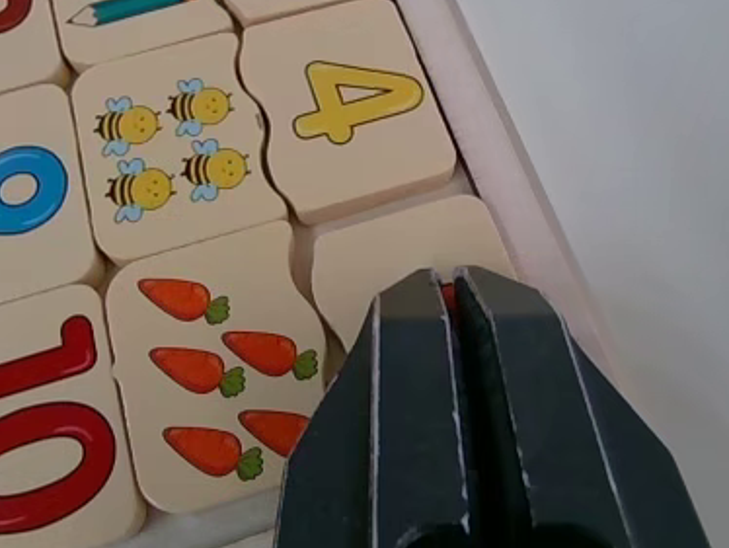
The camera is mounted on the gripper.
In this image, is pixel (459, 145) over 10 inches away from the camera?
no

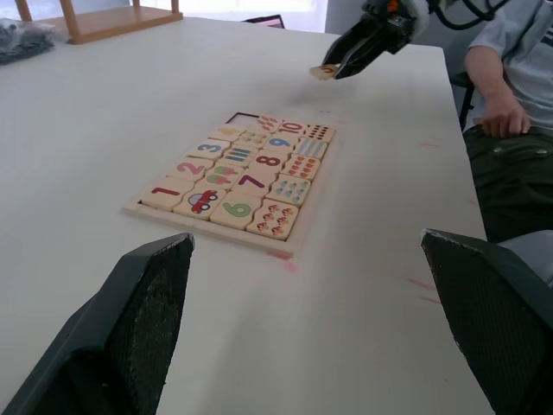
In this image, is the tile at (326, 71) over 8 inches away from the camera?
yes

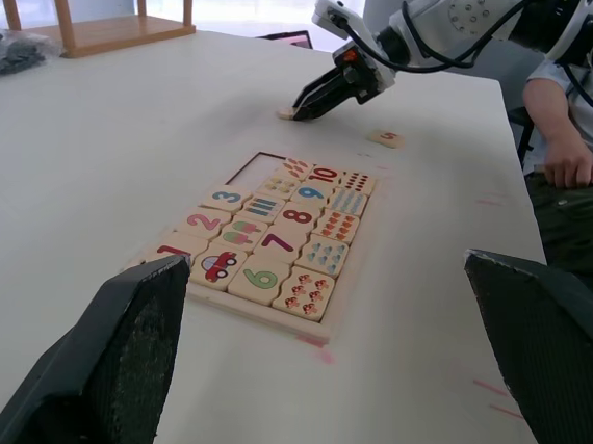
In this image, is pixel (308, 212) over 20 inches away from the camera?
no

